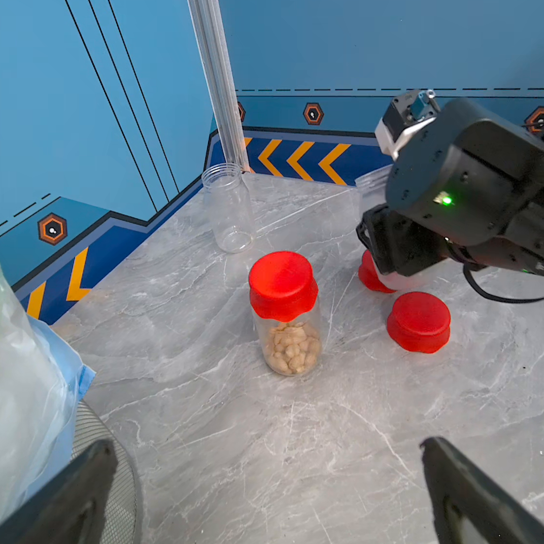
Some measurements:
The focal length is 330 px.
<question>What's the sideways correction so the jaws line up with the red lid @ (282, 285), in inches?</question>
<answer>right 0.4 inches</answer>
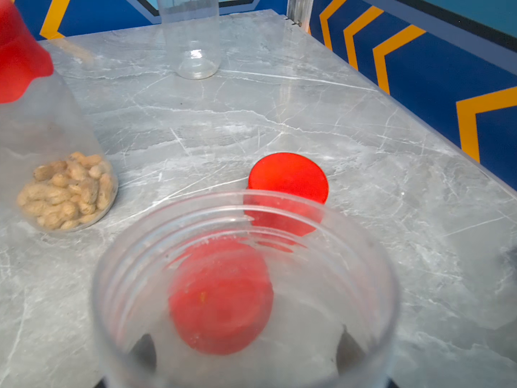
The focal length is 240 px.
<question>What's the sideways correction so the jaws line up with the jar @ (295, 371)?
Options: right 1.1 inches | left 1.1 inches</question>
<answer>right 1.1 inches</answer>
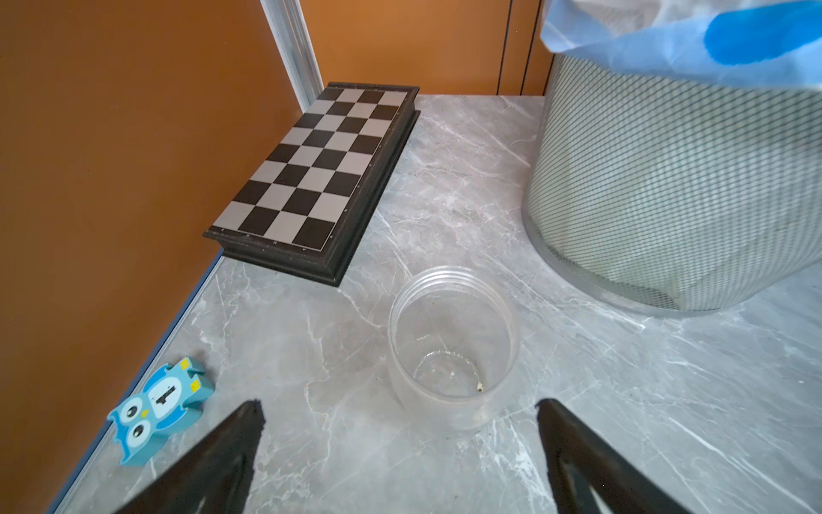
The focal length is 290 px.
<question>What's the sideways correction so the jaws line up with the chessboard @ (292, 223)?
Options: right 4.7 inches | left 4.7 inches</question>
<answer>left 4.7 inches</answer>
